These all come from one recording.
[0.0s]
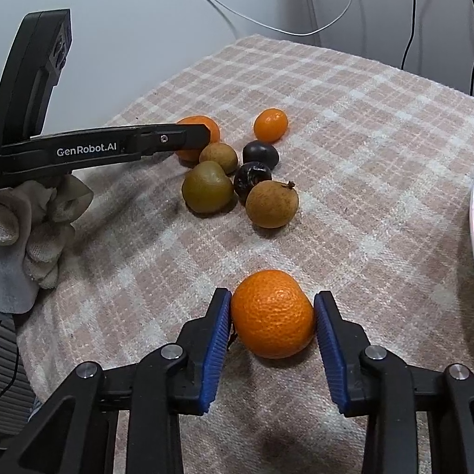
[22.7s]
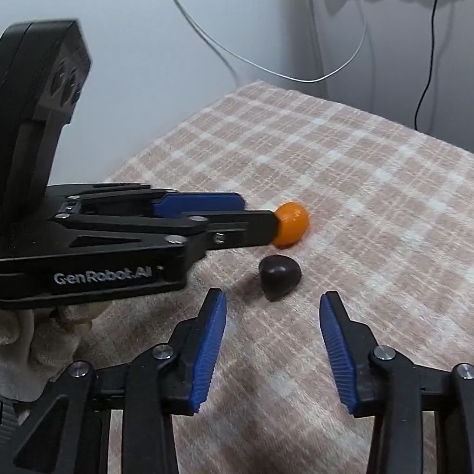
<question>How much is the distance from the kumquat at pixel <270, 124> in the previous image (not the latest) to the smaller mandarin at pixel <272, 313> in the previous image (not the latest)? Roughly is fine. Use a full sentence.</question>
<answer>Going straight from the kumquat at pixel <270, 124> in the previous image (not the latest) to the smaller mandarin at pixel <272, 313> in the previous image (not the latest) covers 15 centimeters.</answer>
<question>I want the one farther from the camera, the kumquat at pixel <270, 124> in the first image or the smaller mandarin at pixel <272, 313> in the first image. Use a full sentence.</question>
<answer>Between the smaller mandarin at pixel <272, 313> in the first image and the kumquat at pixel <270, 124> in the first image, the one that lies farther from the camera is the kumquat.</answer>
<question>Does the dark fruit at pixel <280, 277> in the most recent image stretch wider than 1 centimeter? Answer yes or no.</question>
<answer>yes</answer>
